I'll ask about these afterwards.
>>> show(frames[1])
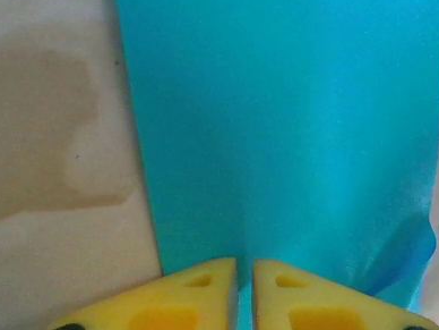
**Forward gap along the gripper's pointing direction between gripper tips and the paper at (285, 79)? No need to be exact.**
1 centimeter.

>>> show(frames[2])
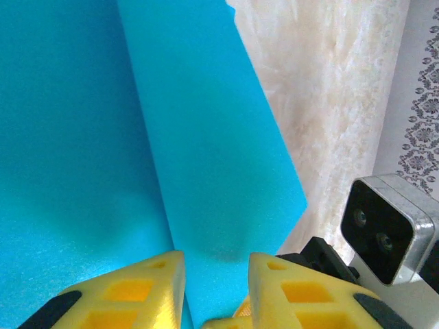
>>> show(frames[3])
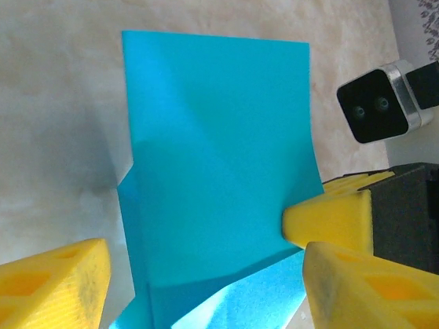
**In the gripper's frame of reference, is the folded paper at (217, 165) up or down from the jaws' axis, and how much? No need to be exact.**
Up 1 centimeter.

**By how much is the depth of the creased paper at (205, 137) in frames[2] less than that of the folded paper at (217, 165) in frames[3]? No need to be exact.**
3 centimeters.

